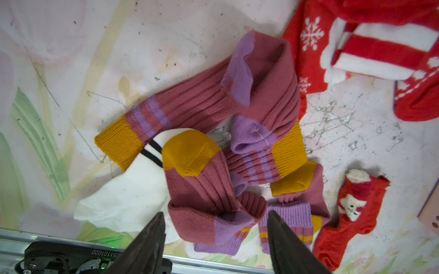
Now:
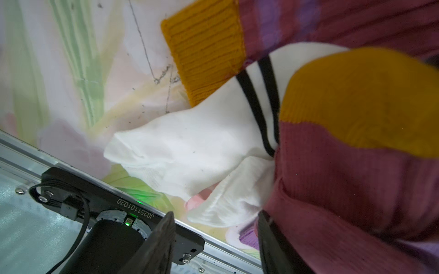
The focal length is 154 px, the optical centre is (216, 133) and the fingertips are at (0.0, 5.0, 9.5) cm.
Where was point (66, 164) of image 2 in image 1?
[45, 236]
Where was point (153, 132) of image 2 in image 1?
[105, 192]
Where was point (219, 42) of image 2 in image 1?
[126, 140]
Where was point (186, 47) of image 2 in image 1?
[110, 147]
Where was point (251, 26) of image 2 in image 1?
[139, 131]
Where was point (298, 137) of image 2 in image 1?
[172, 175]
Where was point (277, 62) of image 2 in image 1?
[158, 141]
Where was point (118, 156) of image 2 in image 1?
[84, 215]
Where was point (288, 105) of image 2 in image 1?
[164, 161]
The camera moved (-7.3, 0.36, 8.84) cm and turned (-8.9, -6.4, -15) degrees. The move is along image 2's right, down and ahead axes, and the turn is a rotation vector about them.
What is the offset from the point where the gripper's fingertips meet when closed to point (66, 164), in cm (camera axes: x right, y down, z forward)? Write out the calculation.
In image 1: (45, 236)
Lens distortion: small
Corrected for the turn = (45, 236) rotated by (8.9, 6.4, 15) degrees = (74, 159)
Disparity in x = 74 - 66 = 8 px, too small to triangulate
Estimated depth ≈ 16.2 cm
Right of the camera ≈ -15.7 cm
Down from the camera ≈ 3.1 cm
Offset = (right, down, depth) - fingertips = (-15.7, 3.1, 16.2) - (0.0, 5.0, 9.5) = (-15.7, -1.9, 6.7) cm
Is that point where the fingertips would close? no
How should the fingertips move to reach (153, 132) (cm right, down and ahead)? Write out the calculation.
In image 1: (105, 192)
Lens distortion: small
Corrected for the turn = (105, 192) rotated by (8.9, 6.4, 15) degrees = (125, 138)
Disparity in x = 125 - 153 = -28 px
Pixels from centre = 125 - 216 = -91 px
Depth = (focal length × move right - pixels from centre × move ahead) / disparity = (154 × (-7.3) - (-91) × 8.84) / (-28) = (-1124.2 - (-804.44)) / (-28) = -319.76 / (-28) = 11.4 cm
Right of the camera = (x - centre x) × depth / focal length = (153 - 216) × 11.4 / 154 = -4.7 cm
Down from the camera = (y - centre y) × depth / focal length = (132 - 133) × 11.4 / 154 = -0.1 cm
Offset = (right, down, depth) - fingertips = (-4.7, -0.1, 11.4) - (0.0, 5.0, 9.5) = (-4.7, -5.1, 1.9) cm
Is that point where the fingertips would close? no
